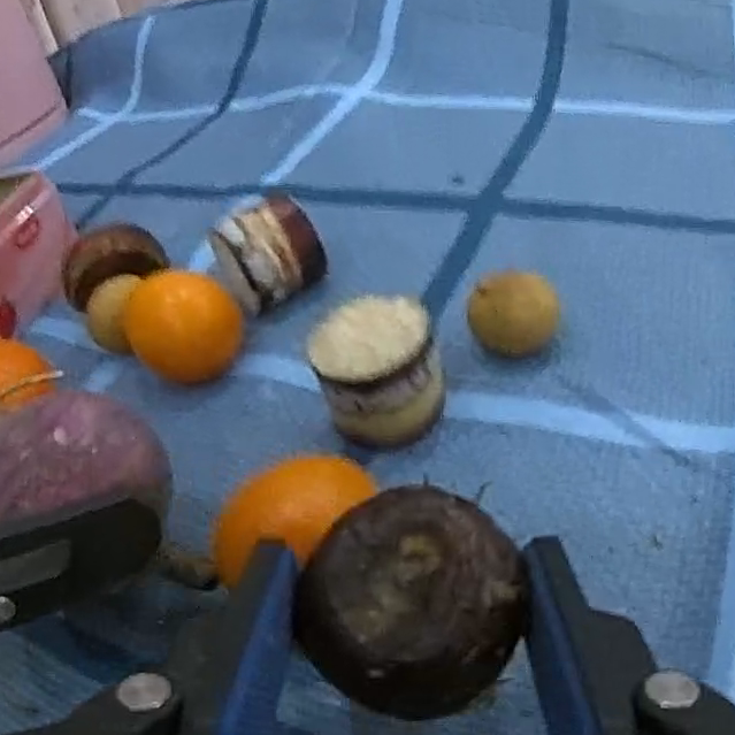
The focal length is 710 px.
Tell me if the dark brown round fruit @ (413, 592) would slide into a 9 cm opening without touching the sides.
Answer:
yes
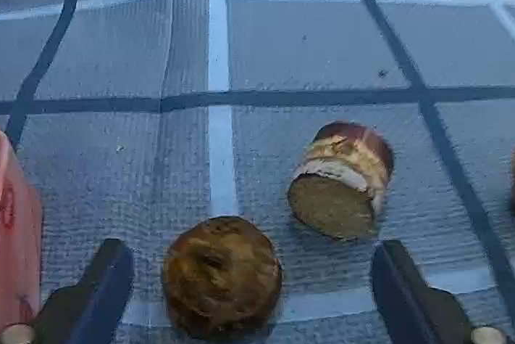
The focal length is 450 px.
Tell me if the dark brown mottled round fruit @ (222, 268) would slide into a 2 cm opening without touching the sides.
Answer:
no
